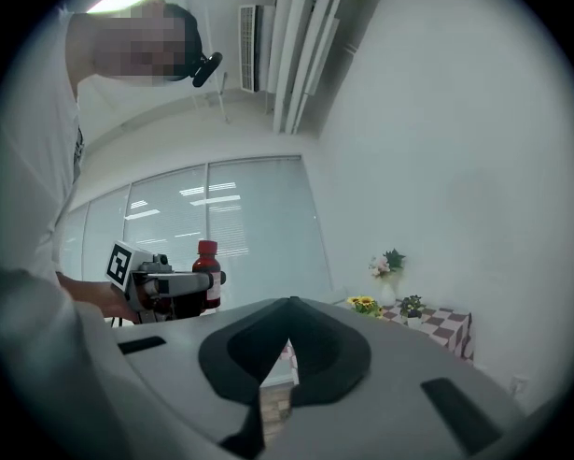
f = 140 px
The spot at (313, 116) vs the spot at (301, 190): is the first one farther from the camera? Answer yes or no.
yes

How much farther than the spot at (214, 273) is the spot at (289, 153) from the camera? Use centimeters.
131

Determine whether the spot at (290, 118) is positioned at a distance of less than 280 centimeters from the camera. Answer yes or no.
yes

